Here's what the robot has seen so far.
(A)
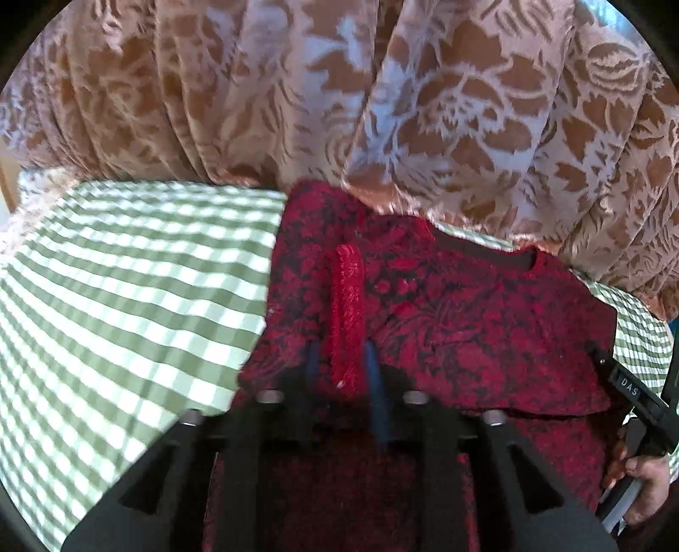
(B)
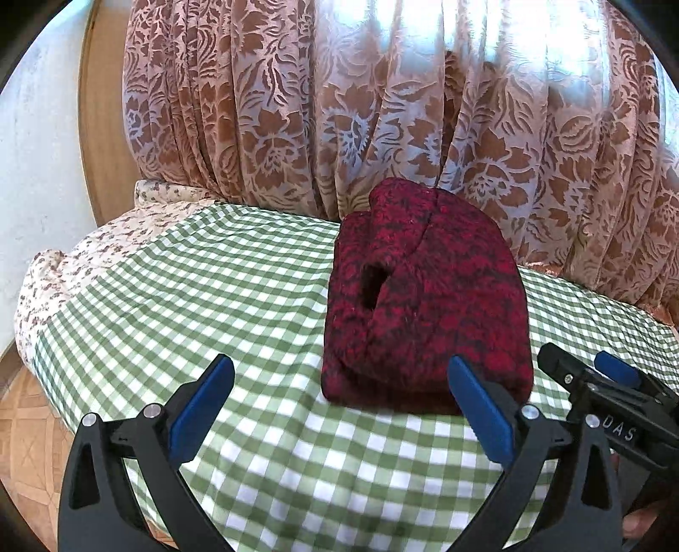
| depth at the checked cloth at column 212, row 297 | 35 centimeters |
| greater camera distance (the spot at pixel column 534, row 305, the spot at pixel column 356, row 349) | the spot at pixel column 534, row 305 |
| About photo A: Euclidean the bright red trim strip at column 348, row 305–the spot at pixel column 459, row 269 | 8 centimeters |
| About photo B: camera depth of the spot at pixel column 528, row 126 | 30 centimeters |
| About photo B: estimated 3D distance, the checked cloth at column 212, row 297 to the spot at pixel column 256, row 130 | 35 centimeters |
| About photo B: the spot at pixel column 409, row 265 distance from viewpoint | 20 centimeters |
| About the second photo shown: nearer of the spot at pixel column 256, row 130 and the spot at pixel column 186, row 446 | the spot at pixel column 186, row 446 |
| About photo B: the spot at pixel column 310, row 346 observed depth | 27 centimeters |
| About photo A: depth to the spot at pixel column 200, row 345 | 16 centimeters |
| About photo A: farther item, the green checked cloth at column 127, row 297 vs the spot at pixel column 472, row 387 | the green checked cloth at column 127, row 297 |
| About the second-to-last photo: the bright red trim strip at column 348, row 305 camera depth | 13 centimeters |
